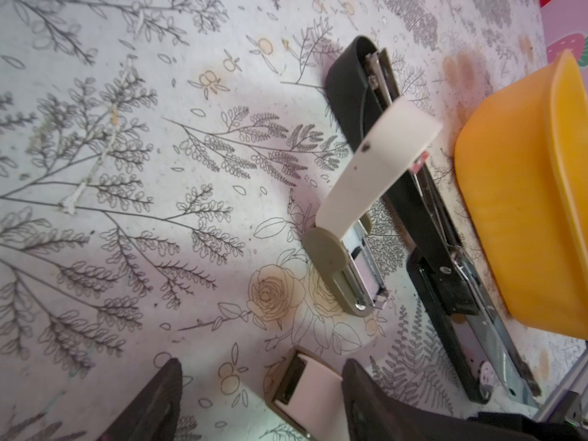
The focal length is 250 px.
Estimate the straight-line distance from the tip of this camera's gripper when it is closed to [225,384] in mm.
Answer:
25

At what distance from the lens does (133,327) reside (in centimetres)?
8.4

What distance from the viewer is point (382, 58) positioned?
0.148 m

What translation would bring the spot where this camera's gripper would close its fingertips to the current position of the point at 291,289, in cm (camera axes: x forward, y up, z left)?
(3.8, 2.1, -1.1)

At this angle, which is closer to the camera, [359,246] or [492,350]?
[359,246]

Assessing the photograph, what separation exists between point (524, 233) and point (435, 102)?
12.9 cm

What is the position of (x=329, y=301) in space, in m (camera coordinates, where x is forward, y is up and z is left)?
(0.144, -0.044, -0.019)

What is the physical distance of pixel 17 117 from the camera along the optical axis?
7.1 cm

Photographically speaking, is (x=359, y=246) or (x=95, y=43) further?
(x=359, y=246)

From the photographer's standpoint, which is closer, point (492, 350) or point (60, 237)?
point (60, 237)

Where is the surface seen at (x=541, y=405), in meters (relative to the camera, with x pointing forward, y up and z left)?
(0.330, -0.209, -0.296)

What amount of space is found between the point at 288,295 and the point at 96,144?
0.340 ft

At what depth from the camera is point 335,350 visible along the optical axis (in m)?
0.143

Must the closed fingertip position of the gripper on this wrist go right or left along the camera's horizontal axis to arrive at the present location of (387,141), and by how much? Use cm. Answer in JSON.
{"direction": "right", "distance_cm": 4.1}

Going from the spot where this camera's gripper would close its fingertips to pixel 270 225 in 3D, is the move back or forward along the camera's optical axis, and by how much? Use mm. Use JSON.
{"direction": "forward", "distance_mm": 35}

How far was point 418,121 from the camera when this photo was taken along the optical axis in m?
0.080

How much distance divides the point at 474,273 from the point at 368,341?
0.297 feet

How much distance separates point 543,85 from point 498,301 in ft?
0.631

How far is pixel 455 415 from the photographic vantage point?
21.4cm

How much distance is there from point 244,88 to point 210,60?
0.064ft

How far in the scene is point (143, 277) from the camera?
0.088 meters

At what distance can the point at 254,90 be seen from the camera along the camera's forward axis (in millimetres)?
129

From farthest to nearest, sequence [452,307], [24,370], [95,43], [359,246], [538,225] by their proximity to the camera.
1. [538,225]
2. [452,307]
3. [359,246]
4. [95,43]
5. [24,370]

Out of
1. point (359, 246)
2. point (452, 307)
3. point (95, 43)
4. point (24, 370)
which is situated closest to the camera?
point (24, 370)

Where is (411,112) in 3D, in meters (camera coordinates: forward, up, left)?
(0.081, 0.030, -0.035)

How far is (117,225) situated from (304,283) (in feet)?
0.303

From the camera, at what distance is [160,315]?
0.295ft
